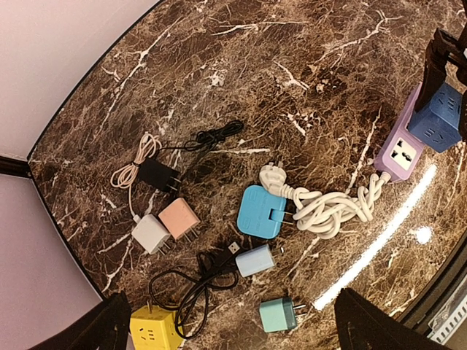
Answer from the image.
1. What horizontal direction, left or right, takes the white charger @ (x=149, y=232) to the blue square adapter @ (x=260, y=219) in this picture?
Right.
2. is the white charger more than 0.95 inches across
Yes.
3. Is the blue square adapter too wide for a 3.3 inches grip?
No.
